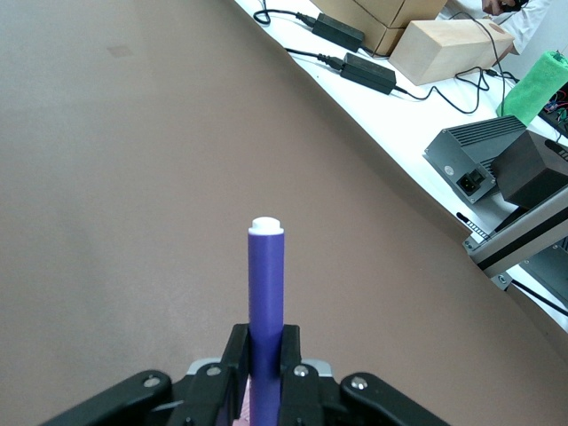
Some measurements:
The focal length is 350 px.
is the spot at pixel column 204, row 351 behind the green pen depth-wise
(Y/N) I can't find the green pen in this picture.
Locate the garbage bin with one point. I can't spot any garbage bin.
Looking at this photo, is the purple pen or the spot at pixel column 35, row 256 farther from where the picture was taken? the spot at pixel column 35, row 256
